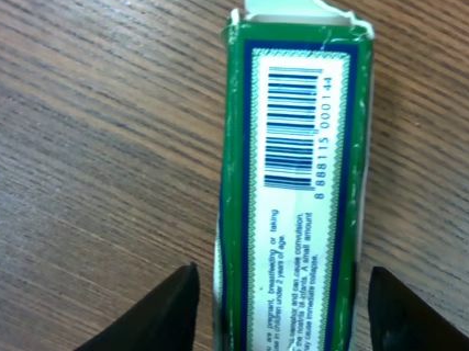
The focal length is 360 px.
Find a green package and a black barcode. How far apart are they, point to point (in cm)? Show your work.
Green package: pixel (300, 43), depth ≈ 6.5 cm
Black barcode: pixel (292, 82), depth ≈ 6.7 cm
Offset across the image ≈ 0.7 cm
Depth offset = 6.7 − 6.5 = 0.2 cm
Distance = √(offset across the image² + depth offset²) = √(0.7² + 0.2²) = 0.7 cm
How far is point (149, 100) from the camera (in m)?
0.100
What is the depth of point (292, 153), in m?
0.070
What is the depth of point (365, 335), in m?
0.111
